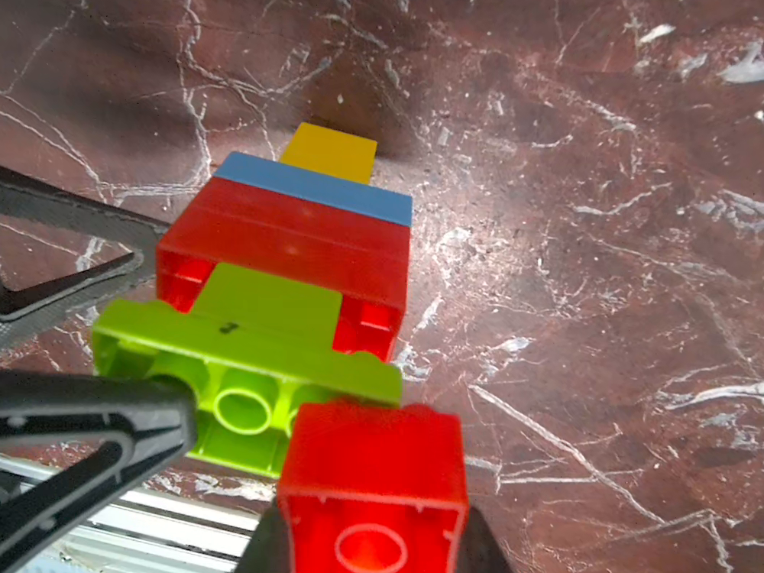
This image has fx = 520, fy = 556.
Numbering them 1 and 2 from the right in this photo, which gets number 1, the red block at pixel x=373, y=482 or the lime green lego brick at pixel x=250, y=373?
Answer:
the red block
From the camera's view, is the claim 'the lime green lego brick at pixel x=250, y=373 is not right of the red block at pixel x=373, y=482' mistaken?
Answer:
no
